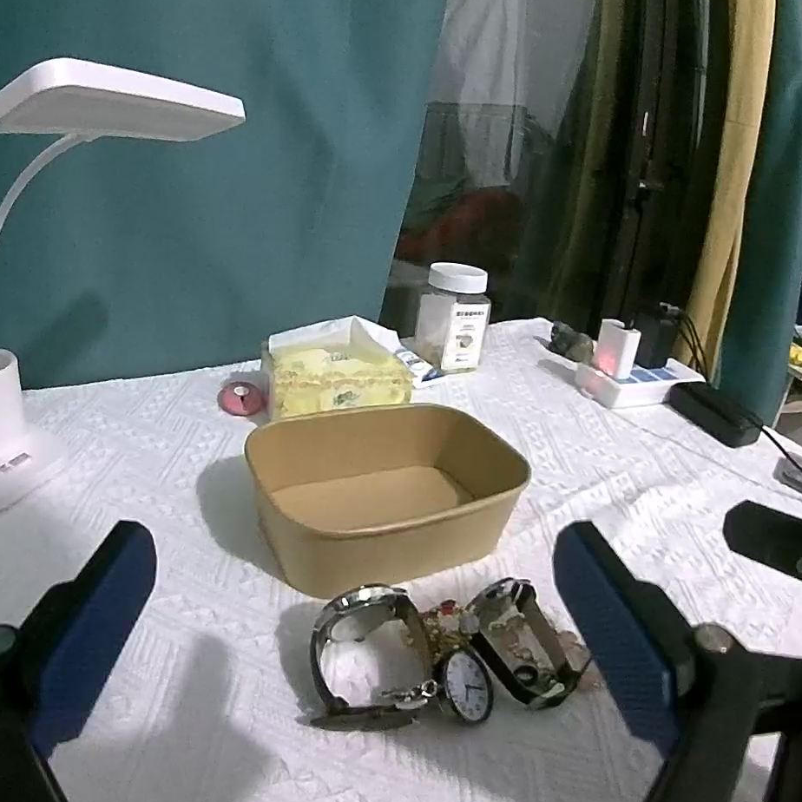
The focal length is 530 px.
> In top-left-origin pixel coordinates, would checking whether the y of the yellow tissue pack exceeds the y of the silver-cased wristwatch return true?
No.
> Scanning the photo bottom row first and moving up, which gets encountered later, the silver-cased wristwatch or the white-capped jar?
The white-capped jar.
